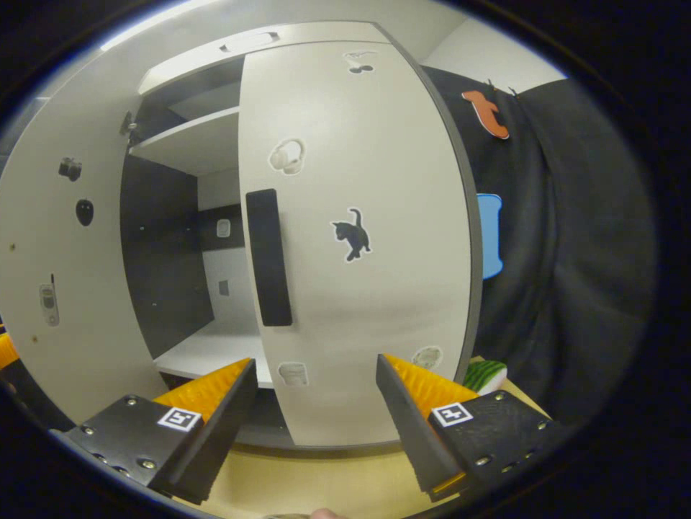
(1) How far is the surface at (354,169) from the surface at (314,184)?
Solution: They're about 0.046 m apart.
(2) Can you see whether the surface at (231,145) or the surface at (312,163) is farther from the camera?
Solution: The surface at (231,145) lies farther out.
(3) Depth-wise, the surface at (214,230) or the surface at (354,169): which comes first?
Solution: Going with the surface at (354,169).
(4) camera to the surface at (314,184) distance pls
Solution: 0.226 m from the camera.
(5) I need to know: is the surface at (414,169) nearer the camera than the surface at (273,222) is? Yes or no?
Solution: No
